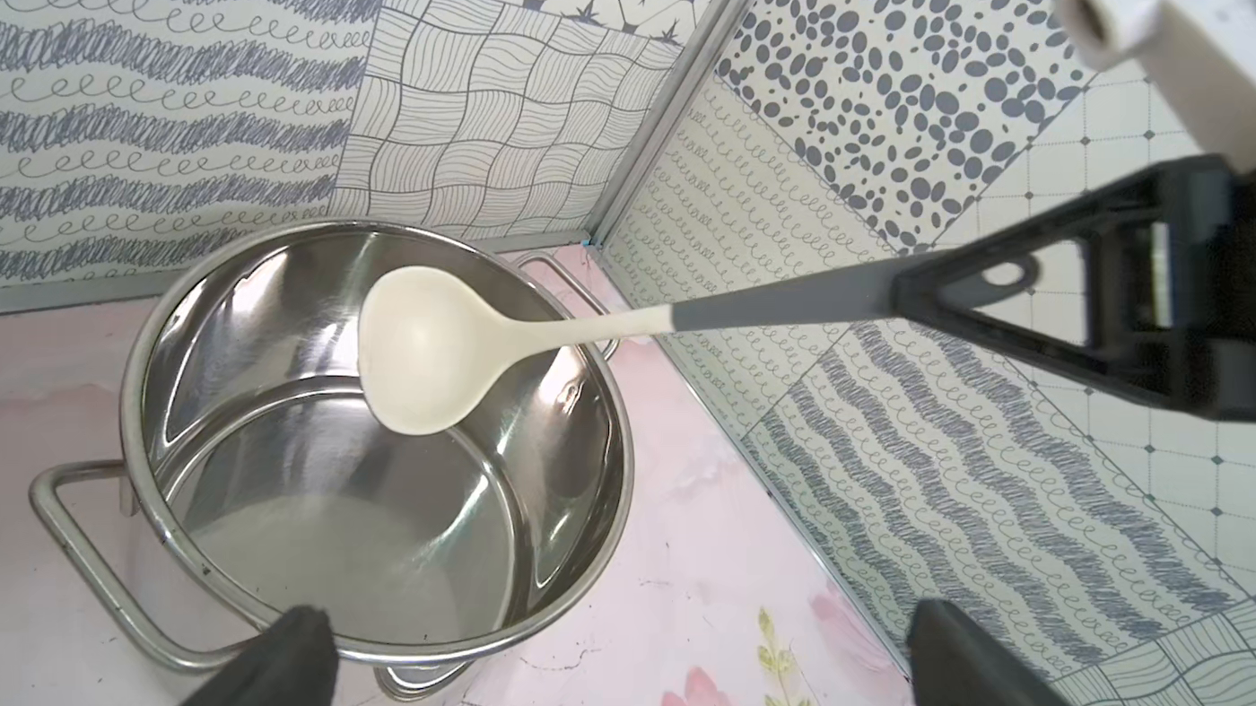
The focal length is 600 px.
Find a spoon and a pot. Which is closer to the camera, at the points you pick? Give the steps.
Spoon: pixel (437, 344), depth: about 29.9 cm
Pot: pixel (449, 536), depth: about 46.2 cm
Compare the depths: 29.9 < 46.2
Closer to the camera: spoon
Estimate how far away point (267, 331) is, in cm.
40.4
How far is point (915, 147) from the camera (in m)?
0.604
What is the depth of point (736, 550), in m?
0.598
